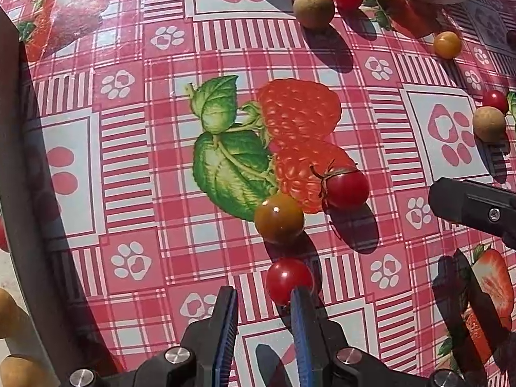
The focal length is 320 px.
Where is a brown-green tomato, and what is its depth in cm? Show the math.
Position in the image: (278, 218)
Edge pixels: (259, 233), (299, 205)
Size in the image = sqrt((299 - 259)**2 + (233 - 205)**2) = 49 px
Physical size ~ 2.2 cm
Depth = focal length * physical size / size in the image = 320 * 2.2 / 49 = 14.4 cm
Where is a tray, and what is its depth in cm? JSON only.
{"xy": [5, 130], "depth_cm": 11.4}
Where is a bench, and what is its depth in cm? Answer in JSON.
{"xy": [159, 78], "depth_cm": 15.3}
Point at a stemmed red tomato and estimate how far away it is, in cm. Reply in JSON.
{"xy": [345, 187], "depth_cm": 14.4}
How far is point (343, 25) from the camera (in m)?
0.18
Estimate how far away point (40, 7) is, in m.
0.14
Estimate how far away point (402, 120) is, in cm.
17.6
